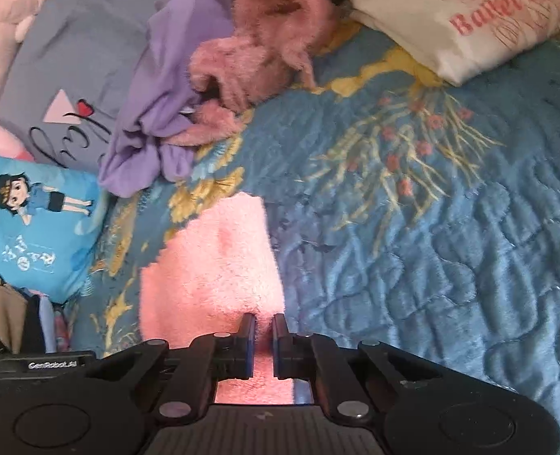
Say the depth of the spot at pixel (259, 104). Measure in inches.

It's 13.1 in away.

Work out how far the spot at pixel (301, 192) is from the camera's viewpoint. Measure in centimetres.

About 22.2 cm.

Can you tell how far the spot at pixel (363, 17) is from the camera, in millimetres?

Maybe 262 mm.

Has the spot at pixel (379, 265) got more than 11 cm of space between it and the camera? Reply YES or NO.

YES.

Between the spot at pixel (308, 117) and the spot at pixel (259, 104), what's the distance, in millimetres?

Looks like 100 mm.

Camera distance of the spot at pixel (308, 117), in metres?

It's about 0.258 m away.

